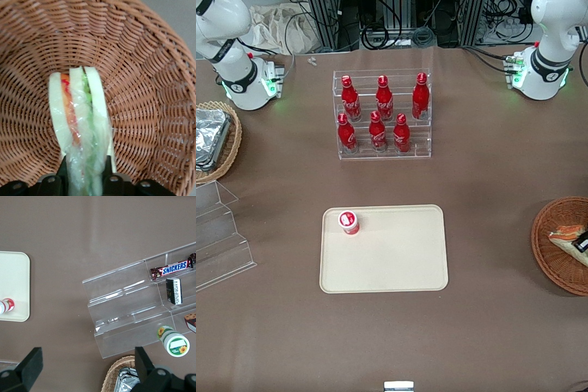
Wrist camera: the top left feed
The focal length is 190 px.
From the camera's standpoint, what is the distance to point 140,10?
0.581 ft

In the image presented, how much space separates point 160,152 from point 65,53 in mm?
166

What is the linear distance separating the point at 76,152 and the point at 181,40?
0.141m

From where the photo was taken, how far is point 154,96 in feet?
0.753

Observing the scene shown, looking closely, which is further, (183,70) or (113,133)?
(113,133)

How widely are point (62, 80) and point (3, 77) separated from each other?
89 mm

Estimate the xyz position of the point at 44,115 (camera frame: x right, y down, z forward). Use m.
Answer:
(-0.065, 0.022, 0.235)

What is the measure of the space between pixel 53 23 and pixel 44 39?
23 mm

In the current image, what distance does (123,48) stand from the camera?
21.9cm

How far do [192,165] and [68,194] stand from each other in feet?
0.433

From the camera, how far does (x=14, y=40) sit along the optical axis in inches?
8.35

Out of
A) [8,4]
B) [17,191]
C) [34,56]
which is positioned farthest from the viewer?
[34,56]

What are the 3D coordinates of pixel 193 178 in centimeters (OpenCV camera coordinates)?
(10.2, 8.6, 19.3)

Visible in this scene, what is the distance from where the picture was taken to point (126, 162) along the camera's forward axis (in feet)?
0.775

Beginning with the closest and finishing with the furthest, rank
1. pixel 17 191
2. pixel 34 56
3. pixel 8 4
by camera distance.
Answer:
pixel 17 191 → pixel 8 4 → pixel 34 56

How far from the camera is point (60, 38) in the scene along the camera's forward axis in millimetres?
222

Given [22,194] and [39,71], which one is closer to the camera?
[22,194]

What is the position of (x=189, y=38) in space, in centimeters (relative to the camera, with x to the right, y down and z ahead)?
(11.5, -7.6, 23.7)

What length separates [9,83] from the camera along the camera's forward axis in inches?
9.01

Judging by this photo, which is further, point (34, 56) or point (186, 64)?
point (34, 56)

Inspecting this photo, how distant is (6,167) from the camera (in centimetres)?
24.2

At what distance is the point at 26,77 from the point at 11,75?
0.68 inches

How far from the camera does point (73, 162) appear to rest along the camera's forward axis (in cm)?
15.0
